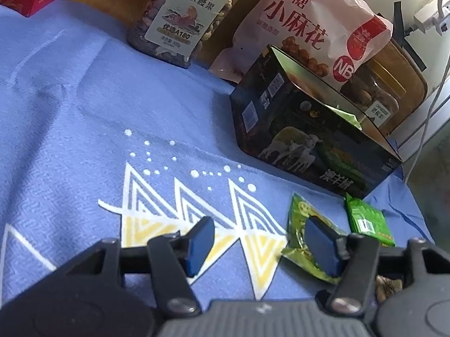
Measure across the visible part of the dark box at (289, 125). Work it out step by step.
Actual size ~ 21.8 cm
Endpoints: (241, 80), (365, 196)
Apparent size = sqrt((365 - 241)**2 + (196 - 80)**2) = 170 px
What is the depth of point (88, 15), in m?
0.249
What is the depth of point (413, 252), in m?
0.080
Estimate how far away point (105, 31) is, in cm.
25.4
